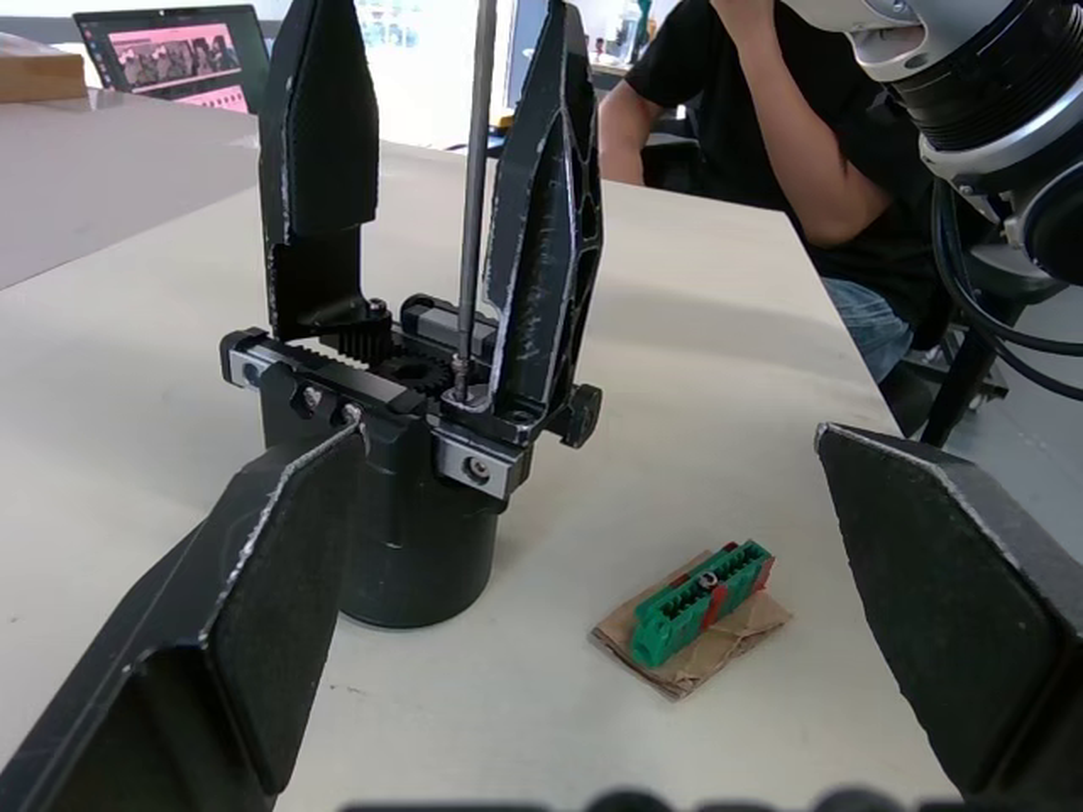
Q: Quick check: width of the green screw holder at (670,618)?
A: ~1.5cm.
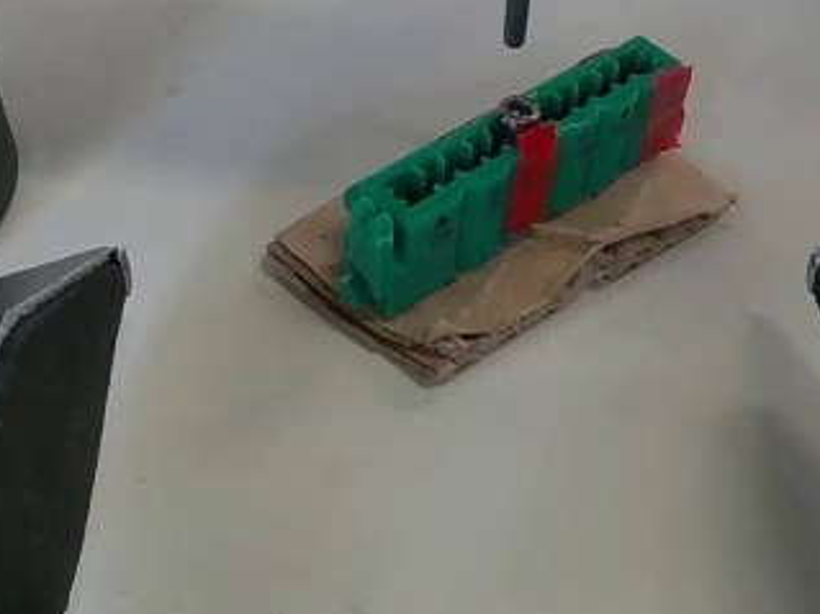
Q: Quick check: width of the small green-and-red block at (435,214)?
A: ~1.4cm.
